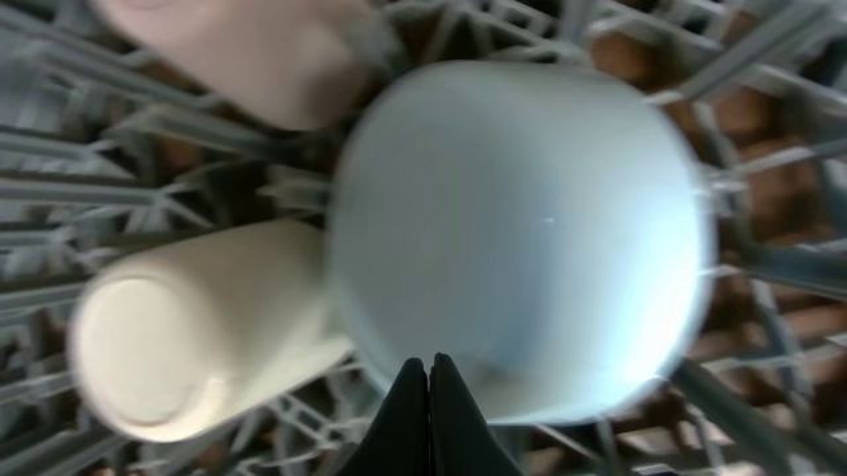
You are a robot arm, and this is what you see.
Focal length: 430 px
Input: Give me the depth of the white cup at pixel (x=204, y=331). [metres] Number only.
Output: 0.118
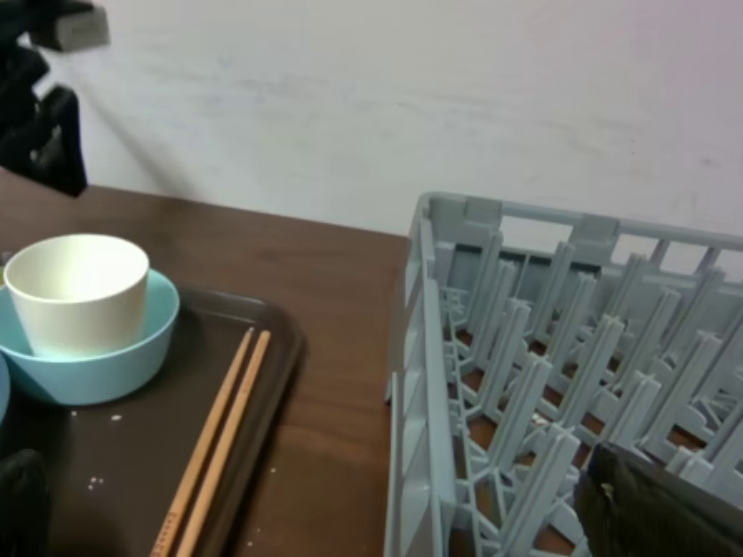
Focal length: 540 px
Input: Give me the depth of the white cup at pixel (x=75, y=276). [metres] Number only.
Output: 0.329
